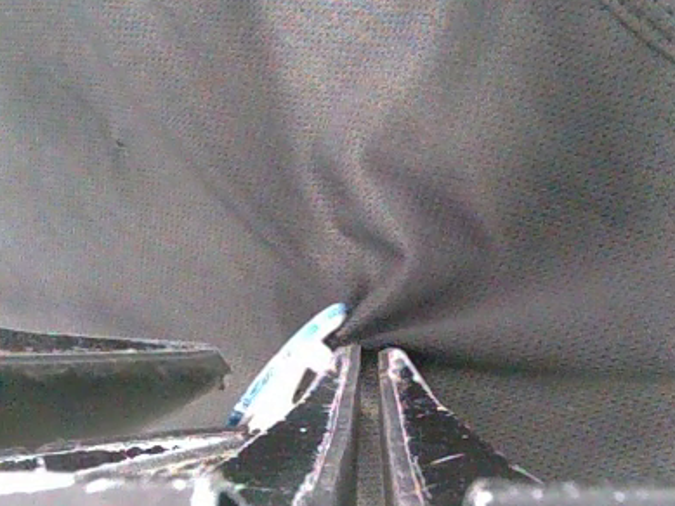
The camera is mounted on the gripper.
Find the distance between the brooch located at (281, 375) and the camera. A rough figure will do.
Estimated at 0.15 m.
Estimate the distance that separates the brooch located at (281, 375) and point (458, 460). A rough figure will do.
roughly 0.08 m
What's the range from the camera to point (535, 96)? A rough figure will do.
About 0.13 m from the camera.
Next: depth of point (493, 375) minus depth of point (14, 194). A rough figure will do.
About -0.07 m.
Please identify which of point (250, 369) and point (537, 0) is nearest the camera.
Point (537, 0) is nearer.
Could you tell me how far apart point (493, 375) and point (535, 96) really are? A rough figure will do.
Roughly 0.06 m in a straight line.
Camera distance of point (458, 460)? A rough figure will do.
Maybe 0.08 m.
